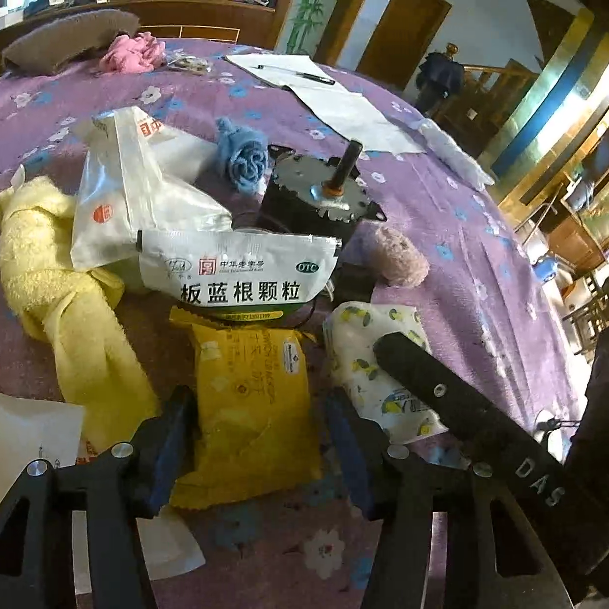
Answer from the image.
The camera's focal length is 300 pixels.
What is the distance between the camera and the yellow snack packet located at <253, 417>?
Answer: 10.6cm
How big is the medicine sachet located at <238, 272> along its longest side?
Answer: 7.9cm
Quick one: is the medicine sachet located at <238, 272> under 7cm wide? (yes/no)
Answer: yes
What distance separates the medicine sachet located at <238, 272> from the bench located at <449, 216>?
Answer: 28.8cm
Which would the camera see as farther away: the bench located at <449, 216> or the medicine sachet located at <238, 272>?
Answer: the bench
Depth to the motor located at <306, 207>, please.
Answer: 13.5cm
